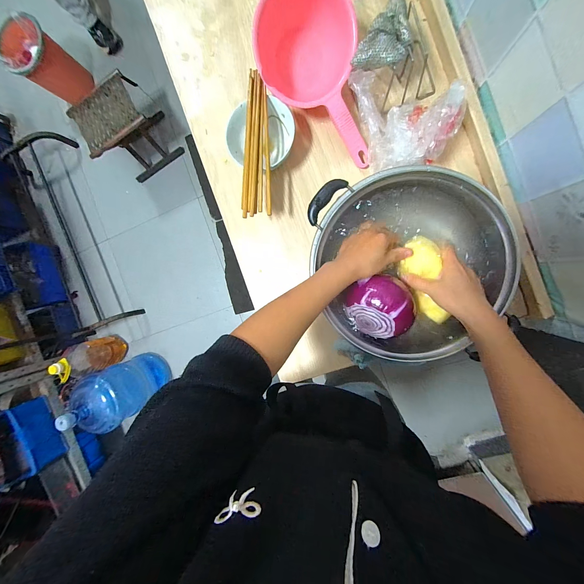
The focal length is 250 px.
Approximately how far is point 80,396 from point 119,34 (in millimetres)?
1818

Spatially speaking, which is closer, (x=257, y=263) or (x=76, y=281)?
(x=257, y=263)

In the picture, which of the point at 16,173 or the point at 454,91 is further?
the point at 16,173

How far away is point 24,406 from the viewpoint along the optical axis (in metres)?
1.102

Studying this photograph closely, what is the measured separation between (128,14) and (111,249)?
122.4cm

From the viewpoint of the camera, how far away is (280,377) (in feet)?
1.727

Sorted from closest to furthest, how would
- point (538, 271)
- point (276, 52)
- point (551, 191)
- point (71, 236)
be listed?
1. point (551, 191)
2. point (538, 271)
3. point (276, 52)
4. point (71, 236)

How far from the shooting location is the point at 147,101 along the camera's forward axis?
120.5 centimetres

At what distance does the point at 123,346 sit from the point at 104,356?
0.102 m

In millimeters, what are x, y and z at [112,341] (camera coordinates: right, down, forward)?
(-987, 270, 1383)

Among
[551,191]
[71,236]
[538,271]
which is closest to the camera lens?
[551,191]

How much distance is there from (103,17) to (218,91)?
1.517 metres

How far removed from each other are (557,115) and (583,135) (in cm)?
4.4

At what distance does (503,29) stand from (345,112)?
0.217 m

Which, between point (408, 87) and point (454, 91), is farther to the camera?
point (408, 87)

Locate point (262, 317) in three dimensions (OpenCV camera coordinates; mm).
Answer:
(-34, 29, 290)

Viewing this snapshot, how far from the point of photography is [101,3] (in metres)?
1.288

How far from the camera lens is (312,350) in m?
0.524

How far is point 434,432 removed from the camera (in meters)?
1.197

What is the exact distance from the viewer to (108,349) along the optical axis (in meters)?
1.357

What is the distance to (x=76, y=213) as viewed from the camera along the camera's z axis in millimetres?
1441

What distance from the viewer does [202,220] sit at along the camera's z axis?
1.401 metres

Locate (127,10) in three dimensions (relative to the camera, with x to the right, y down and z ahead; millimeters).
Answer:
(-855, -1463, 1308)
